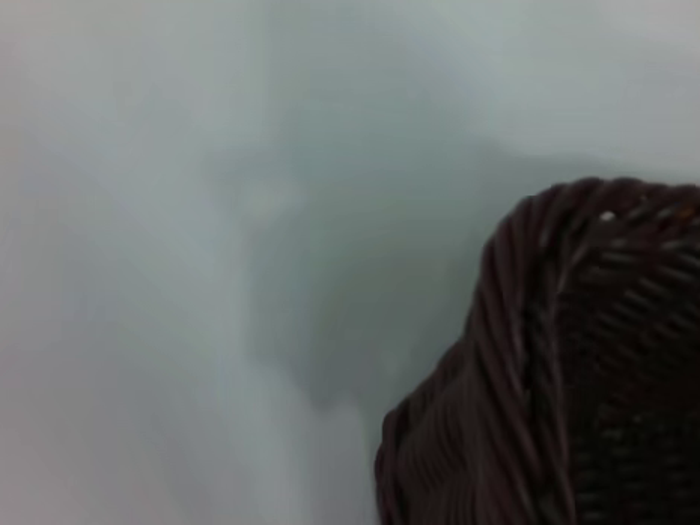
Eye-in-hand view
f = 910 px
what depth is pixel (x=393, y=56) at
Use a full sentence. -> The camera is separated from pixel (x=393, y=56) by 31.8 cm.
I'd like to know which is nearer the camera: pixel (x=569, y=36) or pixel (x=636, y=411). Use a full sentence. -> Of pixel (x=569, y=36) and pixel (x=636, y=411), the one in front from the camera's view is pixel (x=636, y=411).
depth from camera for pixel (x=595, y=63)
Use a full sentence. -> In camera coordinates, pixel (x=595, y=63) has a depth of 35.0 cm.
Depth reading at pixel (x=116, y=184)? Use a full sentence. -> The scene depth at pixel (x=116, y=184) is 26.6 cm.
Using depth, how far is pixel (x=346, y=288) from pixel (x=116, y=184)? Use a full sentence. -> The actual distance between pixel (x=346, y=288) and pixel (x=116, y=184) is close to 7.6 cm.
